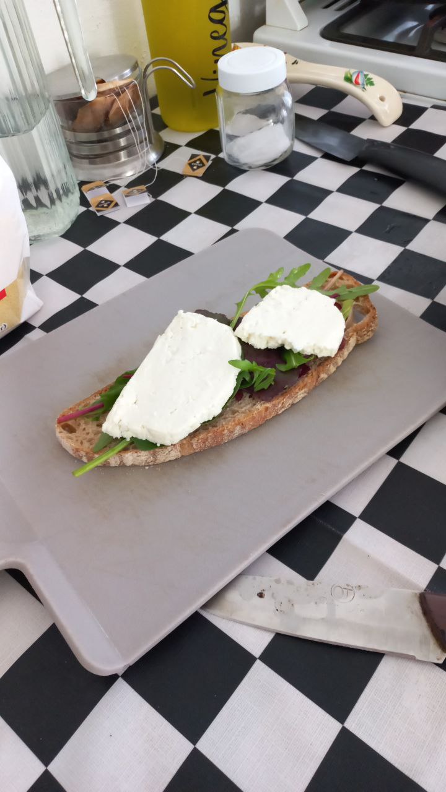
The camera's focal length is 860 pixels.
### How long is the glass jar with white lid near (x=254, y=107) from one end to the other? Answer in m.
Maybe 0.116 m.

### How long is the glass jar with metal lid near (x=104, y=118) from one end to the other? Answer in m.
Maybe 0.117 m.

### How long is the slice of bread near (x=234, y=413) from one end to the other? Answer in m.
Maybe 0.232 m.

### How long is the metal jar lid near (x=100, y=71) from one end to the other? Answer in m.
Maybe 0.087 m.

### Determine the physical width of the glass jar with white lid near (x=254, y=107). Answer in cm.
Approximately 7.0 cm.

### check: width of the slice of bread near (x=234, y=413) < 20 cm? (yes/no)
yes

